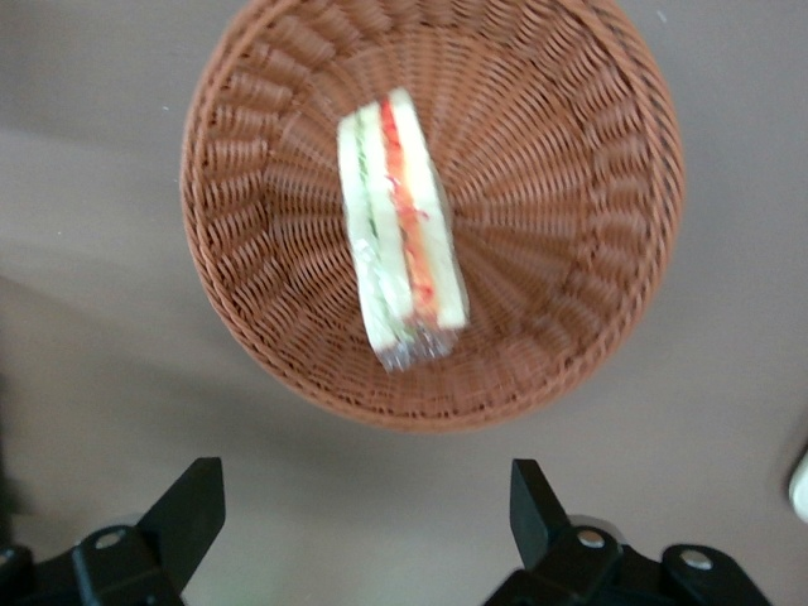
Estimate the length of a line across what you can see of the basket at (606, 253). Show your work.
Physical size ≈ 29.3 cm
Edge pixels: (183, 215), (679, 215)
Size in the image = 679 − 183 = 496 px
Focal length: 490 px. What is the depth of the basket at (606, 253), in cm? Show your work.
Depth = focal length × physical size ÷ size in the image = 490 × 29.3 ÷ 496 = 28.9 cm
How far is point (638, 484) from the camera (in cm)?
41.3
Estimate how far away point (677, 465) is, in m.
0.404
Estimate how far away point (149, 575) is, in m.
0.088
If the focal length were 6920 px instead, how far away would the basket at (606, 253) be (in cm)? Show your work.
Depth = focal length × physical size ÷ size in the image = 6920 × 29.3 ÷ 496 = 408.8 cm
